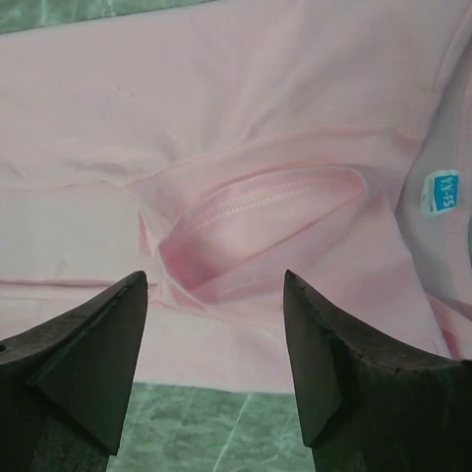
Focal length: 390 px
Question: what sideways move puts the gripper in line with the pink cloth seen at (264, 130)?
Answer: Right: 2.7 centimeters.

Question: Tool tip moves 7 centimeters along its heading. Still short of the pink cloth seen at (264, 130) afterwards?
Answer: Yes.

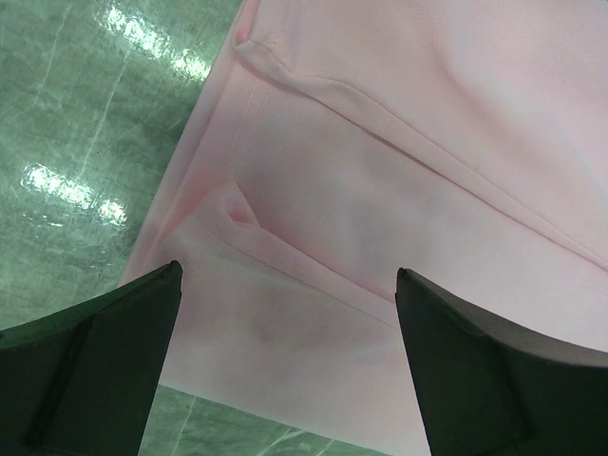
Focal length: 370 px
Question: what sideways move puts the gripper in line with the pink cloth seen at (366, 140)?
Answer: Right: 3.5 centimeters.

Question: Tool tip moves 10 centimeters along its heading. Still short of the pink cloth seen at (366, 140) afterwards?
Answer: No.

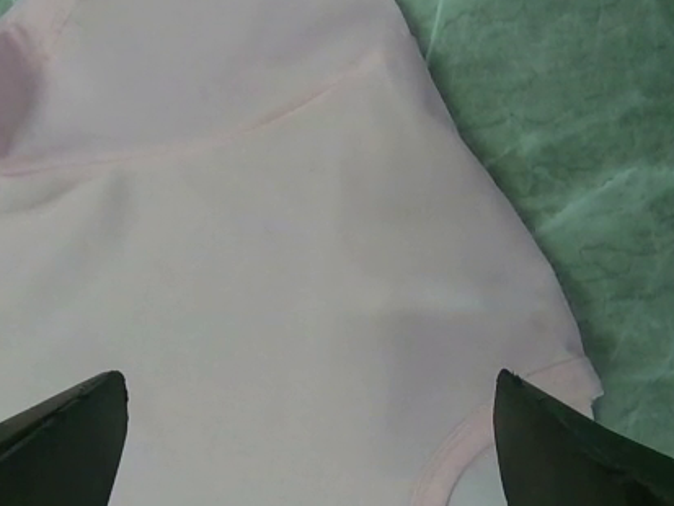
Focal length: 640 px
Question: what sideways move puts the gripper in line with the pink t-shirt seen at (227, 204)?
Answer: Left: 3.6 centimeters.

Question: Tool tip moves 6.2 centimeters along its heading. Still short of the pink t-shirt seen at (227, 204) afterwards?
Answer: Yes.

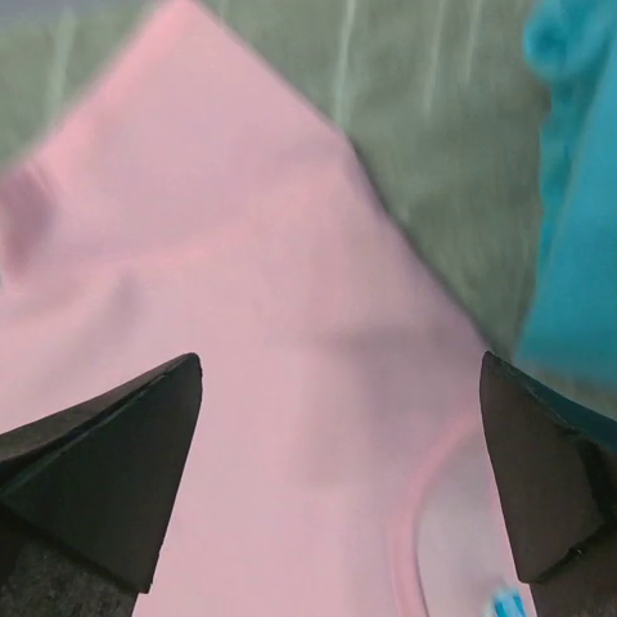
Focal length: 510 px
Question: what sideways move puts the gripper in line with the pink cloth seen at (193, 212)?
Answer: Left: 7.6 centimeters.

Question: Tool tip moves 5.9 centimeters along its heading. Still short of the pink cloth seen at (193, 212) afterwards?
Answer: Yes.

